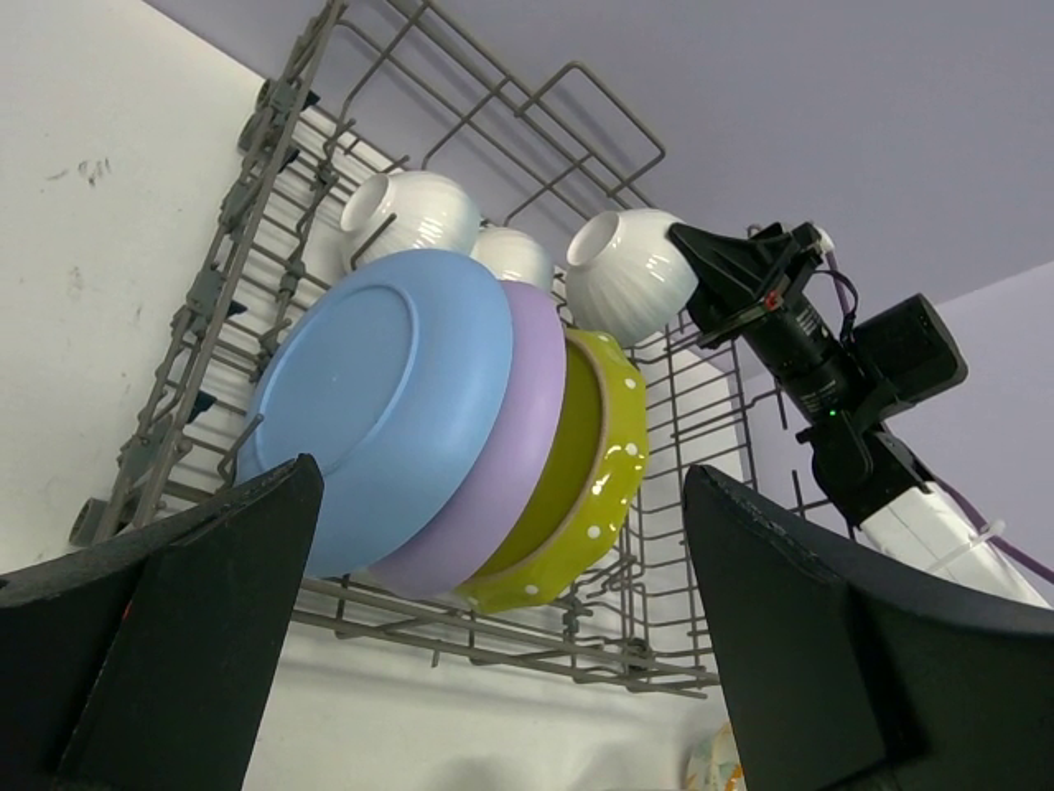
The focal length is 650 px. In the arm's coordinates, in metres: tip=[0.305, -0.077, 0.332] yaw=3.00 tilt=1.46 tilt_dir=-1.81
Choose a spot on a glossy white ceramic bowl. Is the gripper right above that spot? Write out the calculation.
Glossy white ceramic bowl: pixel (506, 251)
Going straight down, the gripper lands at: (102, 643)
Error right in the picture ≈ 0.163 m
Error up in the picture ≈ 0.309 m
Picture right, in the arm's axes = (cos(yaw), sin(yaw)) = (cos(3.00), sin(3.00)) = (-0.990, 0.141)
Picture up, in the arm's axes = (-sin(yaw), cos(yaw)) = (-0.141, -0.990)
Move = error right · picture right + error up · picture up = 0.163 · (-0.990, 0.141) + 0.309 · (-0.141, -0.990) = (-0.205, -0.283) m
New position = tip + move = (0.305, -0.077) + (-0.205, -0.283) = (0.100, -0.360) m
Length of the move = √((-0.205)² + (-0.283)²) = 0.349 m
Lined up (within 0.02 m)? 0.349 ≥ 0.02, so no
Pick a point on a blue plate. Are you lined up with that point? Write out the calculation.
Blue plate: pixel (386, 383)
Going straight down, the gripper lands at: (102, 643)
Error right in the picture ≈ 0.045 m
Error up in the picture ≈ 0.107 m
Picture right, in the arm's axes = (cos(yaw), sin(yaw)) = (cos(3.00), sin(3.00)) = (-0.990, 0.141)
Picture up, in the arm's axes = (-sin(yaw), cos(yaw)) = (-0.141, -0.990)
Move = error right · picture right + error up · picture up = 0.045 · (-0.990, 0.141) + 0.107 · (-0.141, -0.990) = (-0.060, -0.100) m
New position = tip + move = (0.305, -0.077) + (-0.060, -0.100) = (0.245, -0.177) m
Length of the move = √((-0.060)² + (-0.100)²) = 0.117 m
Lined up (within 0.02 m)? 0.117 ≥ 0.02, so no
